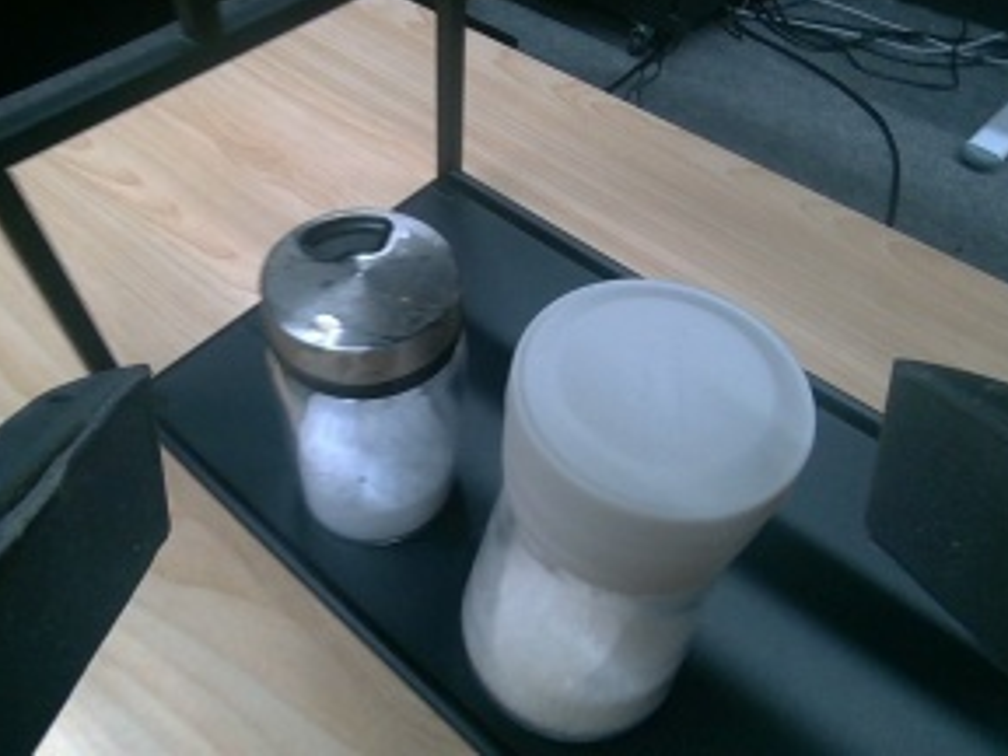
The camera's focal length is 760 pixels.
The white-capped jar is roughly 1.9 inches across.
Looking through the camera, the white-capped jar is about 5.0 inches away.
